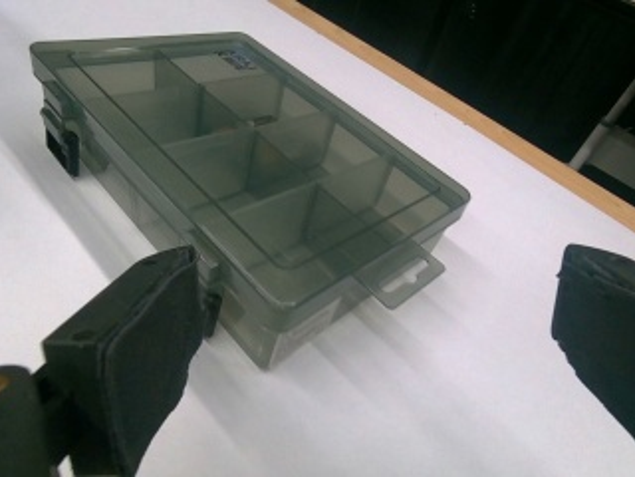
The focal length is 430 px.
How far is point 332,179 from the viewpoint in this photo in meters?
0.21

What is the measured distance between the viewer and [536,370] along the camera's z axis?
0.21 m

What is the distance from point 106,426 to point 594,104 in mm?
2122

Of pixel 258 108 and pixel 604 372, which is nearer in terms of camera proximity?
pixel 604 372

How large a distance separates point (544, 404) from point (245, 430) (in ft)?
0.46

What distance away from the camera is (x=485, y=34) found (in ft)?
5.52

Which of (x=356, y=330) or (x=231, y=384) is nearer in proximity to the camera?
(x=231, y=384)

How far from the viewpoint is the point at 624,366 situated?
71 millimetres

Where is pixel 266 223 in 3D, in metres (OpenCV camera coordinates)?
(-0.022, -0.007, 0.194)

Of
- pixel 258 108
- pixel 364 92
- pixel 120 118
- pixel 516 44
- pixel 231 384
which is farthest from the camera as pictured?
pixel 516 44

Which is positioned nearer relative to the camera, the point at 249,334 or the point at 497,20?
the point at 249,334

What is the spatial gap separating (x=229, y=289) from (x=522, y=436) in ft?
0.46

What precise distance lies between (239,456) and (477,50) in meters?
1.93

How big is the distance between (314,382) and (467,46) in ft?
5.75

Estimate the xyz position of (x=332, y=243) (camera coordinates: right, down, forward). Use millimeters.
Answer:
(6, 2, 169)

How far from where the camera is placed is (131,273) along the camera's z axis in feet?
0.26

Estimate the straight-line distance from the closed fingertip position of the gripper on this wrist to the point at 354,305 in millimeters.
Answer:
95

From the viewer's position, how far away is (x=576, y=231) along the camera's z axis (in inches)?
12.30

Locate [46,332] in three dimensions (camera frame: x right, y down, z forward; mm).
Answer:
(-102, 36, 167)

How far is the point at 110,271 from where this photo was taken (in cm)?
19.3

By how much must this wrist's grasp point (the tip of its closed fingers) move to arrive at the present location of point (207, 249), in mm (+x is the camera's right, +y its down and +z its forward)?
(-55, -5, 47)

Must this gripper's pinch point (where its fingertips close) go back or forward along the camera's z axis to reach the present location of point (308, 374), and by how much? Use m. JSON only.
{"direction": "forward", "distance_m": 0.067}

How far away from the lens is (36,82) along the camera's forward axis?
11.10 inches

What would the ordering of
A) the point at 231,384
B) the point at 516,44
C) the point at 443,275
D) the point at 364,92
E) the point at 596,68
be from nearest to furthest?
the point at 231,384
the point at 443,275
the point at 364,92
the point at 596,68
the point at 516,44

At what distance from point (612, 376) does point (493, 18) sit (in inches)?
75.10

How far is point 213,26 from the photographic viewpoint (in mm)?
419

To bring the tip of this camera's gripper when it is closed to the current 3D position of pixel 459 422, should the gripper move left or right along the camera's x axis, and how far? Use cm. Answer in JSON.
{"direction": "right", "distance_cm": 4.6}
